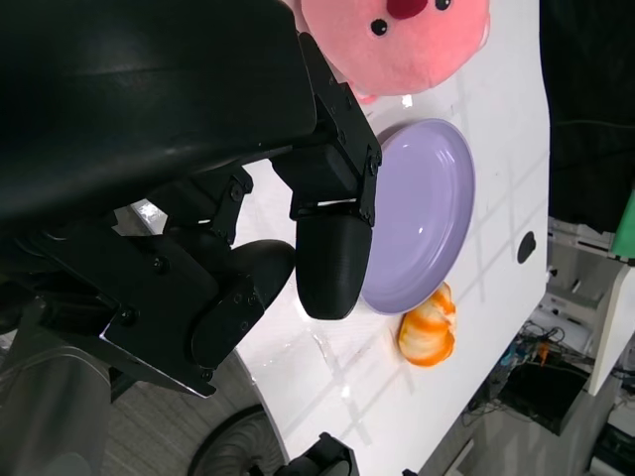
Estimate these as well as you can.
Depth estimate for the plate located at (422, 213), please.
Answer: 43.9 cm or so.
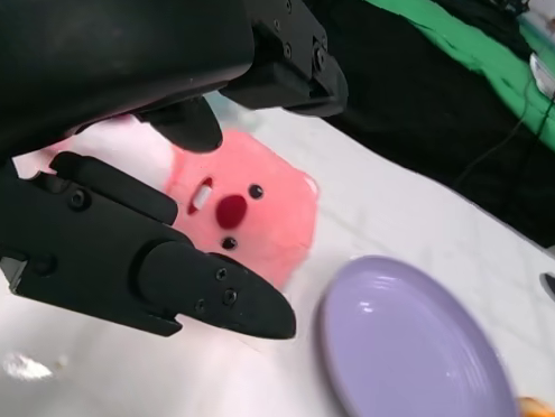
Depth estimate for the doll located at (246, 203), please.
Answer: 26.8 cm or so.
